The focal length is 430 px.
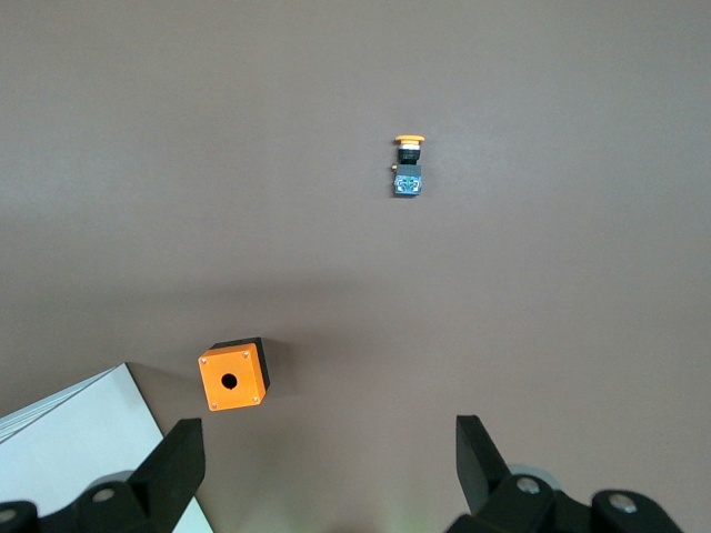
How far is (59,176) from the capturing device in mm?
607

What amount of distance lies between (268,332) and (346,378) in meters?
0.134

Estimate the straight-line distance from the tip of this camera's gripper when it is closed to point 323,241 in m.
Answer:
0.460

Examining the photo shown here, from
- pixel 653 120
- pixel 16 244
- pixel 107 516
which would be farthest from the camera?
pixel 16 244

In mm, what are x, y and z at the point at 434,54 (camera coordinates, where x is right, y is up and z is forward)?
(103, 285, 571)

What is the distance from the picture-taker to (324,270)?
2.026 feet

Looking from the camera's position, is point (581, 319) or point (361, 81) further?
point (581, 319)

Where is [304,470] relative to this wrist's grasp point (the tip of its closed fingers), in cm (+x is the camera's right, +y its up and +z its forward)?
(-7.2, -25.4, 50.1)

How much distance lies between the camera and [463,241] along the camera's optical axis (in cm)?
60.7

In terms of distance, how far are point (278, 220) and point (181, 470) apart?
0.498 m

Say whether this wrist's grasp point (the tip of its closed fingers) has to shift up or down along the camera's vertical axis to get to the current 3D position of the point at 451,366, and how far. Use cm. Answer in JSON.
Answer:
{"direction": "down", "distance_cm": 8.6}

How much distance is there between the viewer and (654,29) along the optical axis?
56.0 cm

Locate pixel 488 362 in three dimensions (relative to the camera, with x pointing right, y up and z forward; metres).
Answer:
(0.191, -0.139, 0.631)

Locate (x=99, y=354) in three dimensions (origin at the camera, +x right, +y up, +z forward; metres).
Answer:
(-0.390, -0.131, 0.644)

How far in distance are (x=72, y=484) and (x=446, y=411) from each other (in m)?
0.479

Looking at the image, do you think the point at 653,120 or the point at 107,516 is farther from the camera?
the point at 653,120

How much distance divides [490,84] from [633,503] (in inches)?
22.79

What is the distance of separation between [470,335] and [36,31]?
73.4 cm

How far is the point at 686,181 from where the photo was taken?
1.925 feet

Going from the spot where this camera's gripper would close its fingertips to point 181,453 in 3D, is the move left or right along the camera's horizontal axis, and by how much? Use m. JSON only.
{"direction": "left", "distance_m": 0.044}

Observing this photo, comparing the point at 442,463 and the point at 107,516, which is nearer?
the point at 107,516

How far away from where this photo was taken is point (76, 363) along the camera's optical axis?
2.119 ft

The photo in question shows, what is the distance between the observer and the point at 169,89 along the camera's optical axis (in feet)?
1.925

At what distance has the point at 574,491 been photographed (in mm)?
658

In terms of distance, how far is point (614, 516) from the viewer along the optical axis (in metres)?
0.091

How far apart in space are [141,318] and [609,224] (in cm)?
68.7

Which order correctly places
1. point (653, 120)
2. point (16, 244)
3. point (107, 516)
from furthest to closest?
point (16, 244), point (653, 120), point (107, 516)
